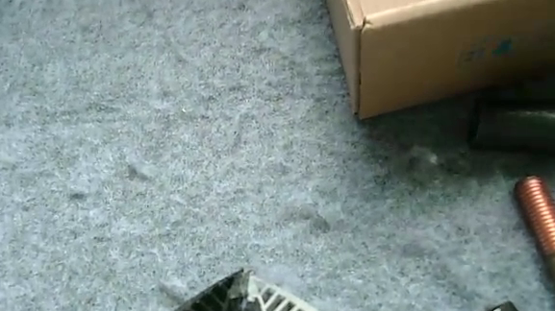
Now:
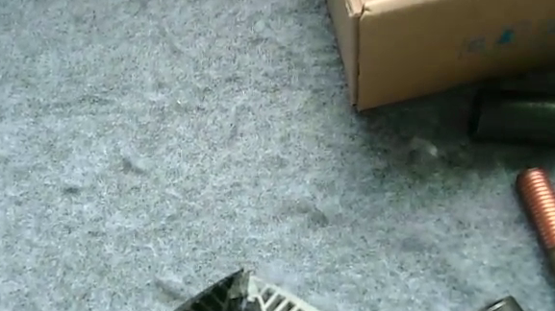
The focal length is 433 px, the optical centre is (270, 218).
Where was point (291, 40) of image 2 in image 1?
[294, 50]
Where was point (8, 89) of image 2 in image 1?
[16, 97]
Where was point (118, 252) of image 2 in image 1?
[123, 258]
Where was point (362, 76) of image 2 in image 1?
[363, 85]
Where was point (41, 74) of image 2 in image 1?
[49, 83]
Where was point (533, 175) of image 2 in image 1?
[531, 182]
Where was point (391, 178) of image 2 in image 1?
[392, 184]
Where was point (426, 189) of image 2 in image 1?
[426, 196]
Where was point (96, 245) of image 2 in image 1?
[102, 250]
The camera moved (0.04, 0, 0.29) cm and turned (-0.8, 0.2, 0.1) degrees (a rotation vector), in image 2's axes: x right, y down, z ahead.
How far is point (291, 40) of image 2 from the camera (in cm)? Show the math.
Same point in image 1: (294, 50)
Lens distortion: small
With the camera's turn undone = (294, 50) rotated by (0.8, -0.2, -0.1) degrees = (292, 43)
Parallax in y = 43 − 40 = 3 px, too small to triangulate
Estimated depth ≈ 18.7 cm
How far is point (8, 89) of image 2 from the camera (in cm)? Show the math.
Same point in image 1: (16, 97)
Lens distortion: small
With the camera's turn undone = (16, 97) rotated by (0.8, -0.2, -0.1) degrees = (13, 91)
Parallax in x = 13 − 8 = 5 px, too small to triangulate
Estimated depth ≈ 21.5 cm
